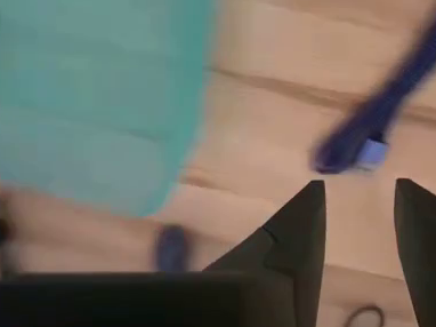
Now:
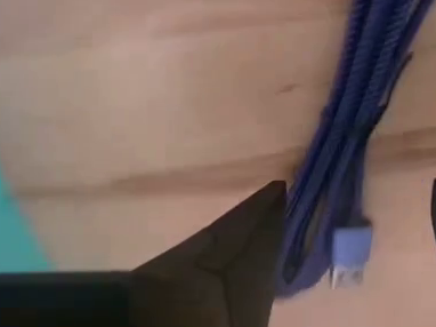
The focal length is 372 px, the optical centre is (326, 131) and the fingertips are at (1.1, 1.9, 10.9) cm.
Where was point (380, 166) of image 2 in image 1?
[402, 117]
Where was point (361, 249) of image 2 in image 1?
[379, 155]
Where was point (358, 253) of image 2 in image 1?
[378, 156]
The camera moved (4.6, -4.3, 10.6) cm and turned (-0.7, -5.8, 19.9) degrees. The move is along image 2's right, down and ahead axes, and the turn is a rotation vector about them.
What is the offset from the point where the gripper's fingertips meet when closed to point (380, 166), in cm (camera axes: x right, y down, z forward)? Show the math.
In image 1: (402, 117)
Lens distortion: small
Without the rotation = (402, 117) rotated by (0.7, 5.8, -19.9) degrees = (431, 80)
Shift in y = 80 - 166 = -86 px
Pixels from centre = 80 - 131 = -51 px
Depth = (focal length × move down - pixels from centre × move ahead) / shift = (372 × (-4.3) - (-51) × 10.6) / (-86) = (-1599.6 - (-540.6)) / (-86) = -1059 / (-86) = 12.3 cm
Right of the camera = (x - centre x) × depth / focal length = (380 - 326) × 12.3 / 372 = 1.8 cm
Down from the camera = (y - centre y) × depth / focal length = (166 - 131) × 12.3 / 372 = 1.2 cm
From the fingertips = (right, down, depth) - fingertips = (1.8, 1.2, 12.3) - (1.1, 1.9, 10.9) = (0.7, -0.7, 1.4) cm
Between the fingers? no
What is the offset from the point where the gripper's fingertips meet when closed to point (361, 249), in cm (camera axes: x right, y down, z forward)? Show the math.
In image 1: (379, 155)
Lens distortion: small
Without the rotation = (379, 155) rotated by (0.7, 5.8, -19.9) degrees = (422, 125)
Shift in y = 125 - 249 = -124 px
Pixels from centre = 125 - 131 = -6 px
Depth = (focal length × move down - pixels from centre × move ahead) / shift = (372 × (-4.3) - (-6) × 10.6) / (-124) = (-1599.6 - (-63.6)) / (-124) = -1536 / (-124) = 12.4 cm
Right of the camera = (x - centre x) × depth / focal length = (361 - 326) × 12.4 / 372 = 1.2 cm
Down from the camera = (y - centre y) × depth / focal length = (249 - 131) × 12.4 / 372 = 3.9 cm
From the fingertips = (right, down, depth) - fingertips = (1.2, 3.9, 12.4) - (1.1, 1.9, 10.9) = (0.1, 2.0, 1.5) cm
Between the fingers? no
